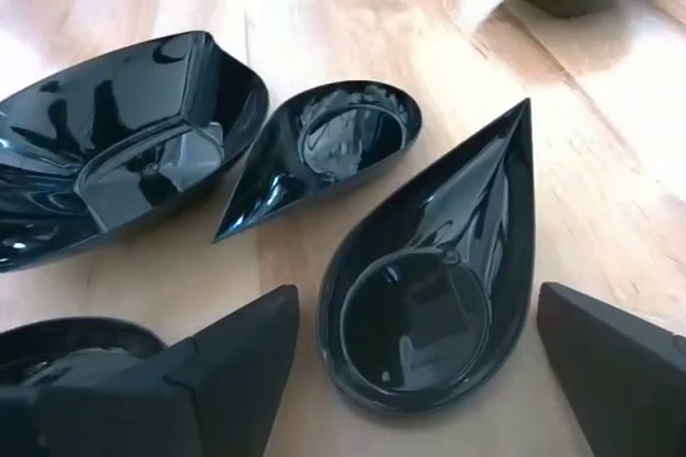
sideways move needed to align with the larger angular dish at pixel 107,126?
0.101 meters to the left
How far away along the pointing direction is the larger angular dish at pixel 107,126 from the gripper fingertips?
0.041 meters
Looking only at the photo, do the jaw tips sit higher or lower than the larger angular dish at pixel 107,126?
lower
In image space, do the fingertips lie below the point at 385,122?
yes
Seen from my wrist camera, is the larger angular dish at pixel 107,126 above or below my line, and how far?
0.041 meters up
